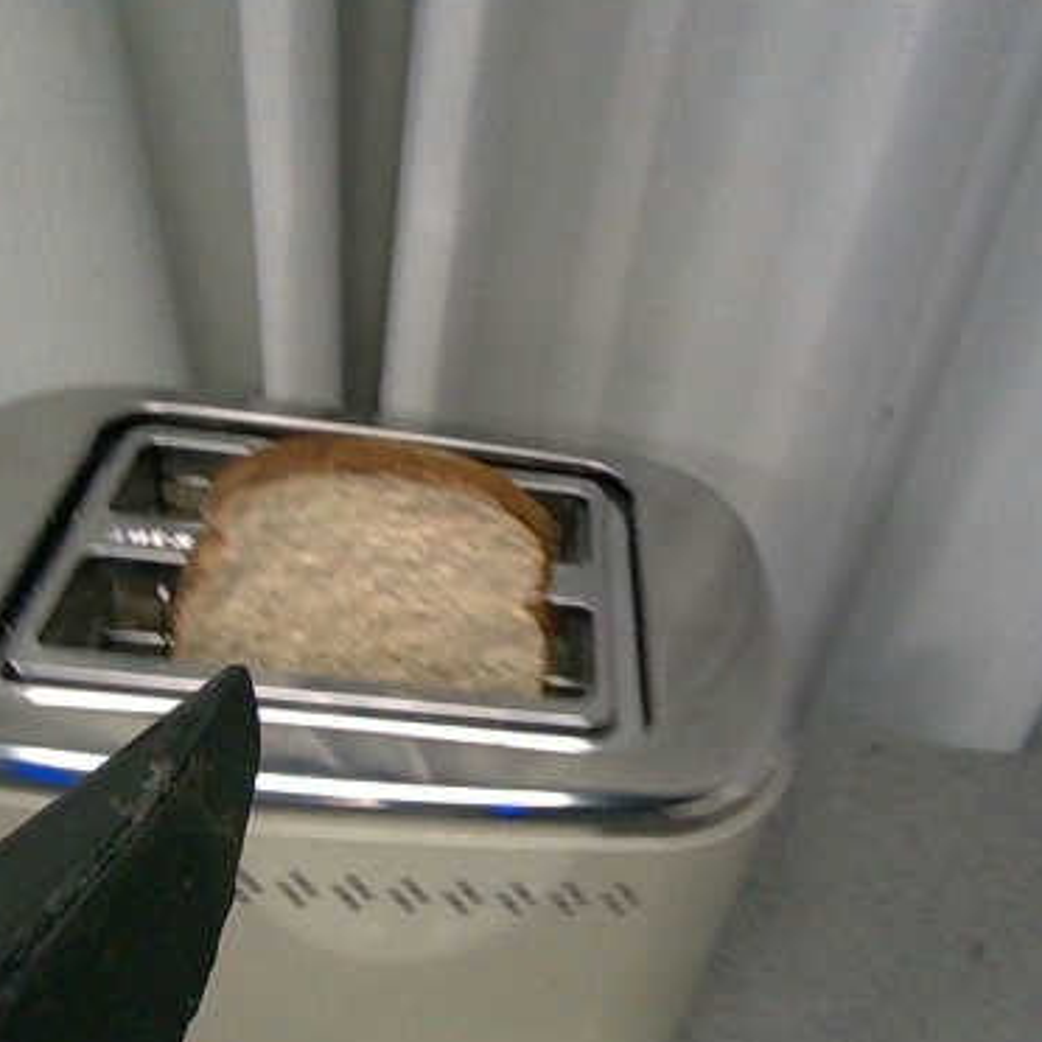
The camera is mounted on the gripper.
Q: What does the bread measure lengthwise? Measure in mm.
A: 92
